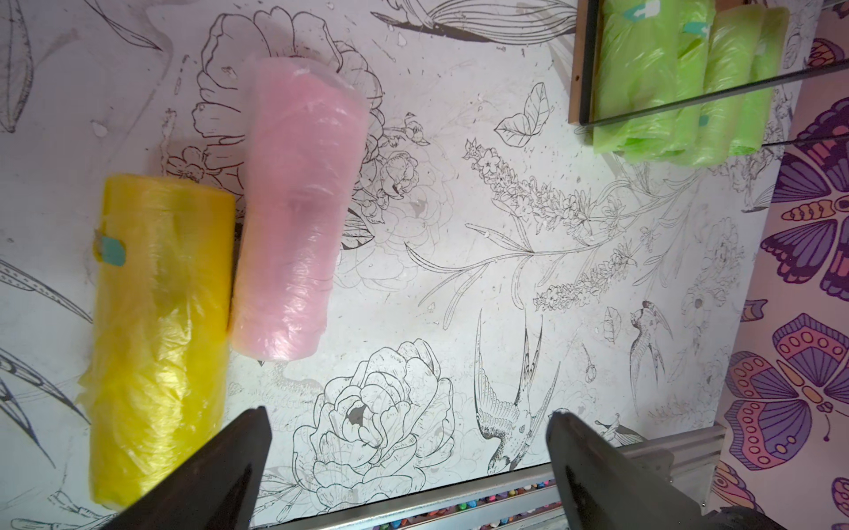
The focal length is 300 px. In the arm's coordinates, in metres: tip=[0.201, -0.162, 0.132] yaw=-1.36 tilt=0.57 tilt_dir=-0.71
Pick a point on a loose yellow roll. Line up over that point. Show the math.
Loose yellow roll: at (156, 321)
Spot straight below the gripper: (329, 314)
Offset right in the picture: about -0.080 m
Offset up in the picture: about 0.022 m (measured in the arm's xy plane; from this camera angle, the point appears below the landing spot)
Picture right, in the arm's axes = (cos(yaw), sin(yaw)) = (cos(-1.36), sin(-1.36)) = (0.209, -0.978)
Picture up, in the arm's axes = (-sin(yaw), cos(yaw)) = (0.978, 0.209)
Move = offset right * picture right + offset up * picture up = -0.080 * (0.209, -0.978) + 0.022 * (0.978, 0.209) = (0.005, 0.083) m
Goal = tip + move = (0.201, -0.162) + (0.005, 0.083) = (0.206, -0.079) m
Distance to move = sqrt(0.005^2 + 0.083^2) = 0.083 m
Lined up already (within 0.02 m)? 0.083 >= 0.02, so no
